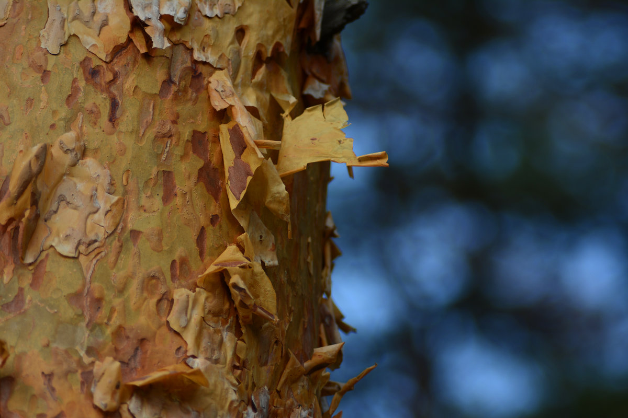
Edge to edge, how wide is the yellow bark flake near (321, 141)?
Answer: ~1.1 inches
What depth does the camera see the yellow bark flake near (321, 141) at?
Answer: ~15.1 inches
Whats the length of the yellow bark flake near (321, 141)
Answer: ~2.0 inches
